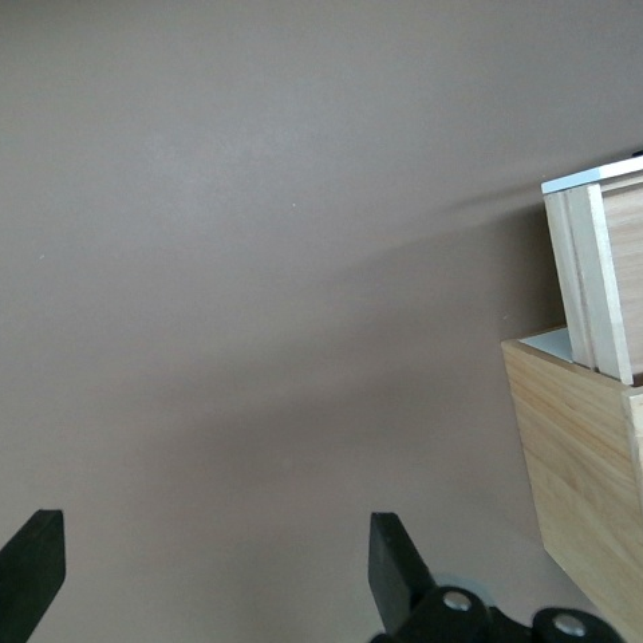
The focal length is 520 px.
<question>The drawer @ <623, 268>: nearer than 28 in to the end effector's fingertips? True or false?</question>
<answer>true</answer>
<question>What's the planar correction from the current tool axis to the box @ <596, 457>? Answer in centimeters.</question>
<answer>right: 29.6, down: 6.9</answer>
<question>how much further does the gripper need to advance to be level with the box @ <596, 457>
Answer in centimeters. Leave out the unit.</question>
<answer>25.9</answer>
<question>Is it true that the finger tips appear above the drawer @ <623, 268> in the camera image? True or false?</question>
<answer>false</answer>
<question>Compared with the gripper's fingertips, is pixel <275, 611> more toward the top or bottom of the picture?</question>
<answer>bottom</answer>
